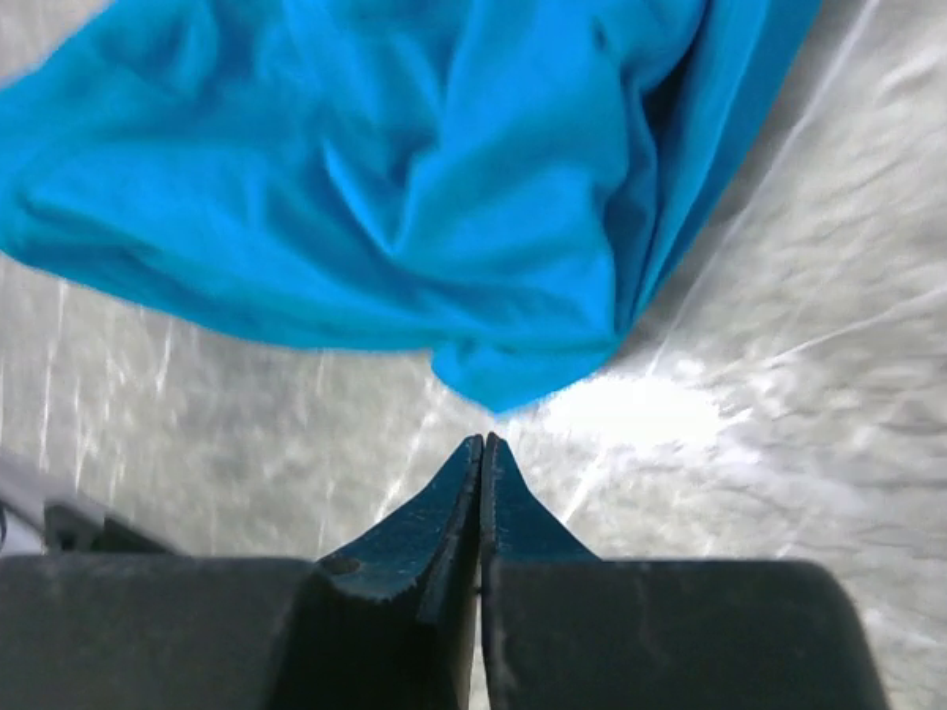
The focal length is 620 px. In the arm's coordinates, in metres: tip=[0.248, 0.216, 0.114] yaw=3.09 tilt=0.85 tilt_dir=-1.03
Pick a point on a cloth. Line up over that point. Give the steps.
Cloth: pixel (447, 177)
Spot straight below the gripper: (649, 375)
Offset right in the image: about -0.041 m
Offset up in the image: about 0.069 m
Image right, in the arm's axes = (cos(yaw), sin(yaw)) = (cos(3.09), sin(3.09)) = (-0.999, 0.052)
Image up, in the arm's axes = (-sin(yaw), cos(yaw)) = (-0.052, -0.999)
Move = offset right * image right + offset up * image up = -0.041 * (-0.999, 0.052) + 0.069 * (-0.052, -0.999) = (0.037, -0.071) m
Goal = tip + move = (0.248, 0.216) + (0.037, -0.071) = (0.285, 0.145) m
Length of the move = sqrt(0.037^2 + (-0.071)^2) = 0.080 m
Already lined up (within 0.02 m)? 0.080 >= 0.02, so no
